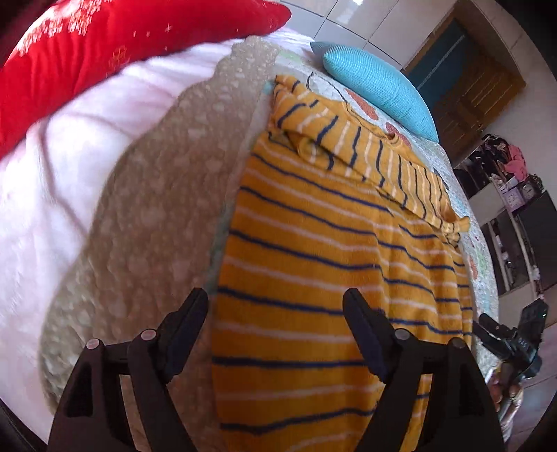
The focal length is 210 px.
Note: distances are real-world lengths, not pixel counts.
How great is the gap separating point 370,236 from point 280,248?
0.097m

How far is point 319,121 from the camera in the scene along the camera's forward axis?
0.233 metres

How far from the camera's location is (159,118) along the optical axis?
0.182m

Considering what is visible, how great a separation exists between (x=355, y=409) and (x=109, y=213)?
0.738ft

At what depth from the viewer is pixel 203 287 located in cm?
13.0

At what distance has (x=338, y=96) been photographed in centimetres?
39.6

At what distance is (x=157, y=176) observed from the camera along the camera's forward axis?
14.9 cm

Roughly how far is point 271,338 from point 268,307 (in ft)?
0.065

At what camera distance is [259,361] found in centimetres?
10.9

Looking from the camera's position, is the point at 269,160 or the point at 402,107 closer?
the point at 269,160

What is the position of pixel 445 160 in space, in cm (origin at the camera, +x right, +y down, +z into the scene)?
(66.0, -28.0, 60.2)

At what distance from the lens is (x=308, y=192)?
0.634 ft

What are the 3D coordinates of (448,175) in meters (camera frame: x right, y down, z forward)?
(0.562, -0.188, 0.508)

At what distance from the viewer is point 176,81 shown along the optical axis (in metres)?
0.217

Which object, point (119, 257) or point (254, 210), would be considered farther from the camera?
point (254, 210)

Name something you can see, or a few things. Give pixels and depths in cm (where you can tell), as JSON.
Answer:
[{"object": "striped sweater", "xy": [313, 264], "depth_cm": 15.6}, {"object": "smooth white sheet", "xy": [52, 173]}, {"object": "ribbed turquoise pillow", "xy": [379, 84], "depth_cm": 41.5}, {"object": "red cushion", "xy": [86, 52]}, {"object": "quilt", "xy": [156, 208], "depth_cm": 13.9}]

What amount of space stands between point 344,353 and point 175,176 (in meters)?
0.186

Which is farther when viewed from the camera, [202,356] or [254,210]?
[254,210]
